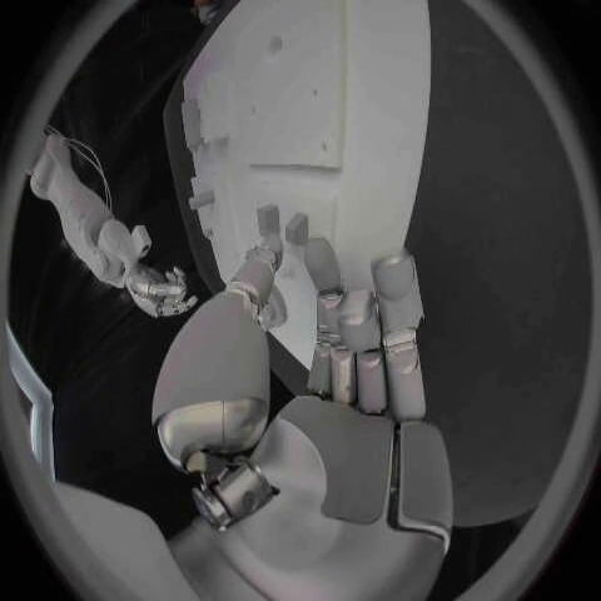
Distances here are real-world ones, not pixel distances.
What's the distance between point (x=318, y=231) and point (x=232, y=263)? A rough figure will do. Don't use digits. Twenty-three centimetres.
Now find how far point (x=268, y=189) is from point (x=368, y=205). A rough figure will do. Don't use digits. Ten centimetres.
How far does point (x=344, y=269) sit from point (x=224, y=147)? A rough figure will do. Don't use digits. Twenty centimetres.
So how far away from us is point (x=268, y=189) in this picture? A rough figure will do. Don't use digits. Fifteen centimetres.
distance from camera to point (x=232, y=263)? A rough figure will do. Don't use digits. Thirty-one centimetres.
